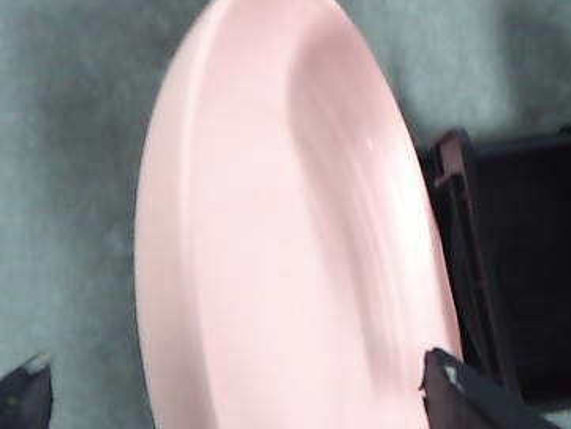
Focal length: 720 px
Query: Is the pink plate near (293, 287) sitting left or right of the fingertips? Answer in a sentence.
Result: Aligning the TCP with the pink plate near (293, 287) requires a shift to the right.
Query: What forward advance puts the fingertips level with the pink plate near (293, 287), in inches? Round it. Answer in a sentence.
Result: Along the gripper's pointing direction, the pink plate near (293, 287) lies ahead of the fingertips by 4 in.
